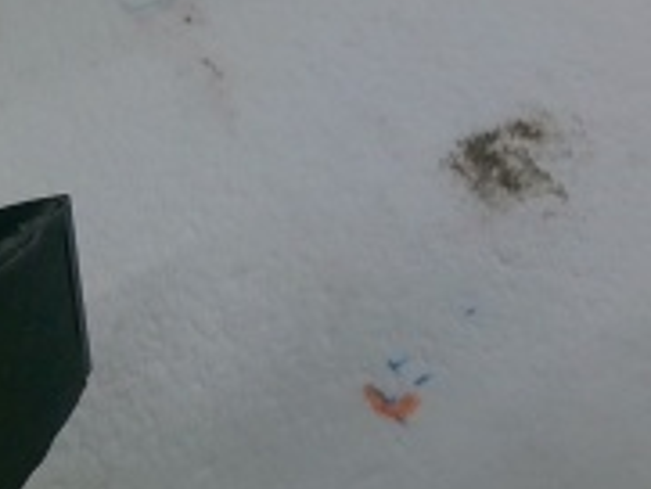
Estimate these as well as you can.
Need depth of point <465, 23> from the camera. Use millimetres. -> 175 millimetres
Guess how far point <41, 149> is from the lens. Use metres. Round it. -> 0.16 metres
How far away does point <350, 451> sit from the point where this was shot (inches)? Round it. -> 5 inches
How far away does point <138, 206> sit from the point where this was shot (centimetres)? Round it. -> 15 centimetres
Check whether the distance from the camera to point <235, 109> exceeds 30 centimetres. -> Nope
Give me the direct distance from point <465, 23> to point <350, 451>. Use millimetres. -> 100 millimetres
